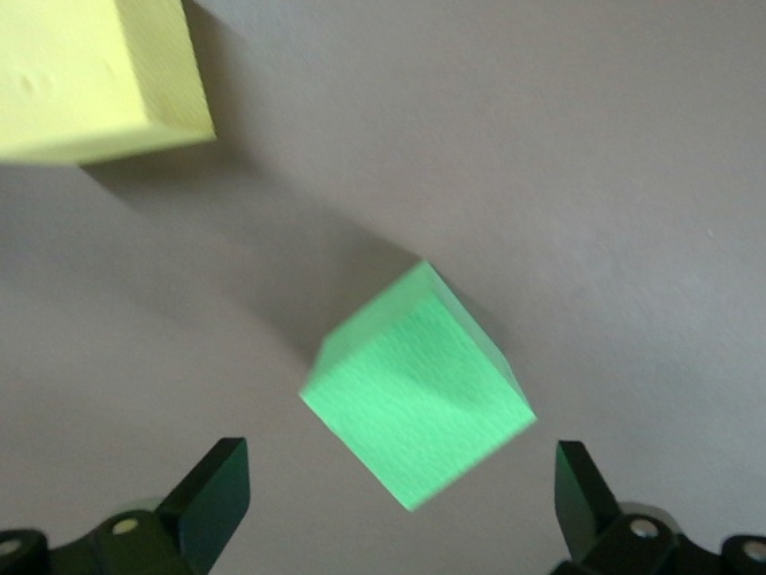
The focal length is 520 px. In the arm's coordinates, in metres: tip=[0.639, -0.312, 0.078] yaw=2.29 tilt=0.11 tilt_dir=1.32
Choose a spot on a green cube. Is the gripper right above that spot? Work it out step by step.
Green cube: at (415, 402)
Going straight down, the gripper lands at: (401, 437)
Error right in the picture ≈ 0.005 m
Error up in the picture ≈ 0.014 m
Picture right, in the arm's axes = (cos(yaw), sin(yaw)) = (cos(2.29), sin(2.29)) = (-0.659, 0.752)
Picture up, in the arm's axes = (-sin(yaw), cos(yaw)) = (-0.752, -0.659)
Move = error right × picture right + error up × picture up = 0.005 × (-0.659, 0.752) + 0.014 × (-0.752, -0.659) = (-0.014, -0.005) m
Goal = tip + move = (0.639, -0.312) + (-0.014, -0.005) = (0.625, -0.317) m
Length of the move = √((-0.014)² + (-0.005)²) = 0.015 m
Lined up (within 0.02 m)? 0.015 < 0.02, so yes
